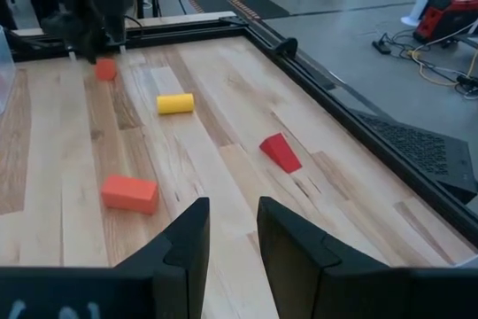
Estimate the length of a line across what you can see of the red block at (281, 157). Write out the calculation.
Physical span ≈ 6.0 cm
Opposite edges: (268, 137), (291, 172)
Apparent span = sqrt((291 - 268)^2 + (172 - 137)^2) = 42 px
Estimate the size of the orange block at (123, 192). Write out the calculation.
Physical span ≈ 6.6 cm
Opposite edges: (102, 189), (158, 199)
Apparent span = sqrt((158 - 102)^2 + (199 - 189)^2) = 57 px
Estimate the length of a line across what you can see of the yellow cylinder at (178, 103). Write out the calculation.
Physical span ≈ 6.0 cm
Opposite edges: (158, 105), (194, 102)
Apparent span = sqrt((194 - 158)^2 + (105 - 102)^2) = 36 px
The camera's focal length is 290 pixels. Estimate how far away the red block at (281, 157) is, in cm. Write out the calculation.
Distance from the camera = focal length * physical span / apparent span = 290 * 6.0 / 42 = 41.4 cm
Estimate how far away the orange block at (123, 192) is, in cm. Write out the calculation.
Distance from the camera = focal length * physical span / apparent span = 290 * 6.6 / 57 = 33.6 cm
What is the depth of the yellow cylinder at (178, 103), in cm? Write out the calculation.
Distance from the camera = focal length * physical span / apparent span = 290 * 6.0 / 36 = 48.3 cm
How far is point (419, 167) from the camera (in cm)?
39.8
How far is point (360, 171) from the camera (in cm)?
41.3
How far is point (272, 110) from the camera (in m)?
0.51
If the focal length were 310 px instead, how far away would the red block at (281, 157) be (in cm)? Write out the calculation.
Distance from the camera = focal length * physical span / apparent span = 310 * 6.0 / 42 = 44.3 cm
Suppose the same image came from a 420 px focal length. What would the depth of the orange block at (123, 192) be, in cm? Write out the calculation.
Distance from the camera = focal length * physical span / apparent span = 420 * 6.6 / 57 = 48.6 cm
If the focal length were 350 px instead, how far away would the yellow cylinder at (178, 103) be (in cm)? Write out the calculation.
Distance from the camera = focal length * physical span / apparent span = 350 * 6.0 / 36 = 58.3 cm
